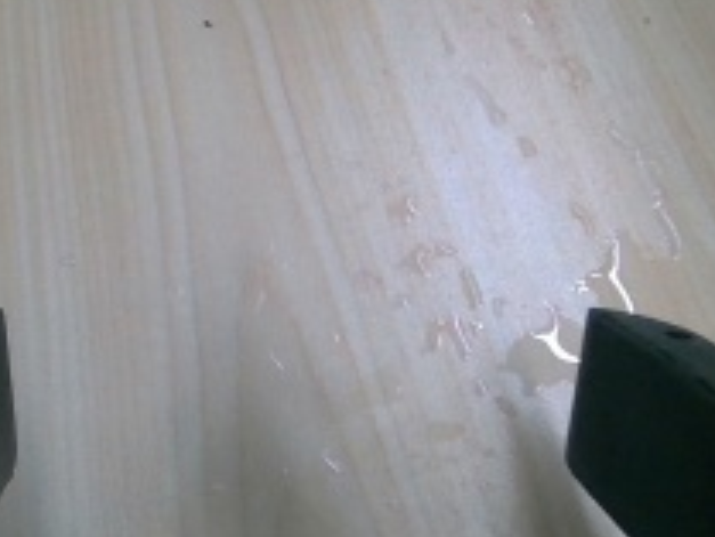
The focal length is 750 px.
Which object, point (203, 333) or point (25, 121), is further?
point (25, 121)

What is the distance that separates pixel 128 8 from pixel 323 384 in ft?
0.33

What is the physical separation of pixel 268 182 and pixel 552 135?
0.173ft

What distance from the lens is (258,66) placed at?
0.16m

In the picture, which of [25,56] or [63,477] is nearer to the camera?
[63,477]

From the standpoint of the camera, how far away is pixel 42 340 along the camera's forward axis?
0.13m

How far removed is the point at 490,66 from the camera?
153 millimetres

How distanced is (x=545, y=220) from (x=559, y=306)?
0.02 meters

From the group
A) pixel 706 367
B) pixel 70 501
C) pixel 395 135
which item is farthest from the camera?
pixel 395 135

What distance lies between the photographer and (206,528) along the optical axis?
0.12 m

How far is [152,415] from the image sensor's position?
12.5 cm

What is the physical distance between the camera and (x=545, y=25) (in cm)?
15.7

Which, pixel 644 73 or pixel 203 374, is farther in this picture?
pixel 644 73

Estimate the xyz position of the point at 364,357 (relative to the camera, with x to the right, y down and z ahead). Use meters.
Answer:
(0.001, 0.015, 0.129)

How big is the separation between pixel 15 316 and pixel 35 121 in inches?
1.81

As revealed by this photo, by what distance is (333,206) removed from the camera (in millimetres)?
142

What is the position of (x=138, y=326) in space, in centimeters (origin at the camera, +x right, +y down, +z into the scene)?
(-4.0, 1.1, 13.3)

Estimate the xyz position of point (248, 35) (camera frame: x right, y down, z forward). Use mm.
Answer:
(-24, -50, 160)

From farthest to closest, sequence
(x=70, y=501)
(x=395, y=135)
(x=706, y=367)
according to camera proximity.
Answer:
1. (x=395, y=135)
2. (x=70, y=501)
3. (x=706, y=367)

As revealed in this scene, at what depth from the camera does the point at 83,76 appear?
0.520 ft

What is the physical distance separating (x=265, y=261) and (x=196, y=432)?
0.111 feet

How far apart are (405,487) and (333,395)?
19mm

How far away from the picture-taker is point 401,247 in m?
0.14
